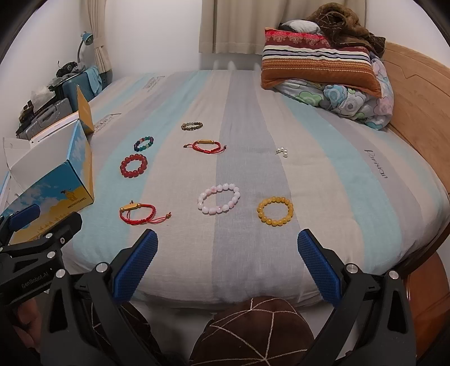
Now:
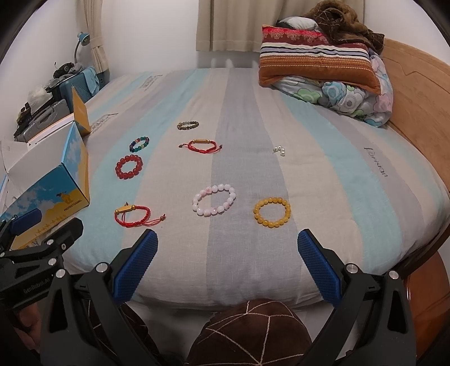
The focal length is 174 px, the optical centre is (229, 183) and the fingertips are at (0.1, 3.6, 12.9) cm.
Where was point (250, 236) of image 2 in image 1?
[254, 234]
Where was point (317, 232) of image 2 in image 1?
[317, 232]
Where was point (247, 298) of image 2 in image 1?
[250, 295]
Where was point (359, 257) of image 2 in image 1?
[360, 255]
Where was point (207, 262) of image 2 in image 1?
[213, 259]
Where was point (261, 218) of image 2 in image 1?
[265, 217]
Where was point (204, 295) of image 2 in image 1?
[209, 292]
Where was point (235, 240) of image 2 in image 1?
[239, 237]
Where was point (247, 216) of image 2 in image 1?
[252, 214]
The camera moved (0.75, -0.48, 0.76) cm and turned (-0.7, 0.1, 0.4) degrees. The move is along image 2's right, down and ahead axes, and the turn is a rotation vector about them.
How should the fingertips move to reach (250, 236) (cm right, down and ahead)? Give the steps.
Match in image 1: (254, 234)
Lens distortion: small
With the camera's turn undone = (254, 234) rotated by (0.7, -0.1, -0.4) degrees = (254, 232)
Shift in x = 254 - 250 = 4 px, too small to triangulate
Estimated depth ~ 26.1 cm
Right of the camera ~ 3.2 cm
Down from the camera ~ 8.2 cm
From the fingertips = (right, down, depth) - fingertips = (3.2, 8.2, 26.1) - (0.1, 3.6, 12.9) = (3.1, 4.6, 13.2) cm
If I closed now, would that point be between the fingertips? no
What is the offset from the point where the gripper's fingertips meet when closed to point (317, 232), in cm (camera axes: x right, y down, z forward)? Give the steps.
Match in image 1: (317, 232)
Lens distortion: too large to triangulate
Estimated depth ~ 26.2 cm
Right of the camera ~ 14.9 cm
Down from the camera ~ 8.3 cm
From the fingertips = (right, down, depth) - fingertips = (14.9, 8.3, 26.2) - (0.1, 3.6, 12.9) = (14.8, 4.7, 13.3) cm
If I closed now, would that point be between the fingertips? no
